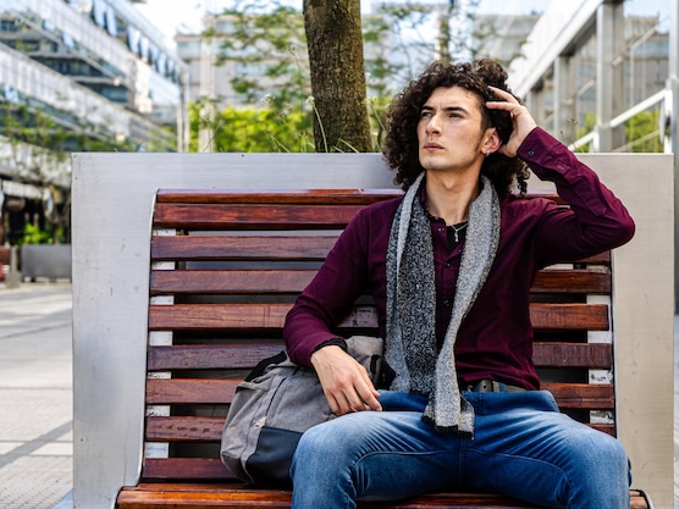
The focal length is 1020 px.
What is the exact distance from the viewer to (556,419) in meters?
2.58

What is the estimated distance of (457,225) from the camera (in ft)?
9.55

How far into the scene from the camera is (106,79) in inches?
2212

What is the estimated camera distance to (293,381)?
2765 millimetres

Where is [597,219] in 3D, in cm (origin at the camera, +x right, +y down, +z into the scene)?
(69, -10, 275)

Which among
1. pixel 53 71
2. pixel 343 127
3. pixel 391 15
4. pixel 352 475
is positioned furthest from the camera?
pixel 53 71

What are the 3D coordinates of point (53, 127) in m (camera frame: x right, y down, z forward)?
(-10.64, -4.72, 38.14)

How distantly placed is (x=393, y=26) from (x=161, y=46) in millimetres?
58634

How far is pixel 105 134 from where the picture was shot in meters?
47.1

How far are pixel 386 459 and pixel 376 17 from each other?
14.9m

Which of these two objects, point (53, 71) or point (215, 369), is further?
point (53, 71)

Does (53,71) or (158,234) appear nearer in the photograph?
(158,234)

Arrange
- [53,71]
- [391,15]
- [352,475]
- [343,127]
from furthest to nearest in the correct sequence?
[53,71] → [391,15] → [343,127] → [352,475]

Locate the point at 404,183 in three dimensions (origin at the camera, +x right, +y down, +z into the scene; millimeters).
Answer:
(201, -218, 3157)

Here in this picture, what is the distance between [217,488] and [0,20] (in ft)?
135

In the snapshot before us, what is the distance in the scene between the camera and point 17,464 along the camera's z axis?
475cm

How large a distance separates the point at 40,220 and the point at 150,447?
51.4 meters

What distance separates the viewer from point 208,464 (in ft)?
9.65

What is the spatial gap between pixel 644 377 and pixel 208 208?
1.47 m

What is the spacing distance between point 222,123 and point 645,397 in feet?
8.20

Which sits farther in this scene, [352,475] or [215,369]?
[215,369]

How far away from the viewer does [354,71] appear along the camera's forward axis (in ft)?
14.3

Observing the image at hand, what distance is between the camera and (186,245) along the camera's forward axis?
318 cm
